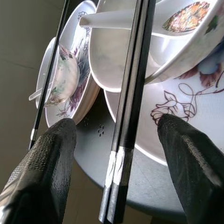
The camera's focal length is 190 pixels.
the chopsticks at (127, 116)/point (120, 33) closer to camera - The chopsticks at (127, 116).
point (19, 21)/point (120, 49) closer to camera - Point (120, 49).
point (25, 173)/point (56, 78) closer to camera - Point (25, 173).
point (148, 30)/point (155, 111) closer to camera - Point (148, 30).
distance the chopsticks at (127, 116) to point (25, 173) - 2.2 inches.
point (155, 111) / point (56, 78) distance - 7.2 inches.
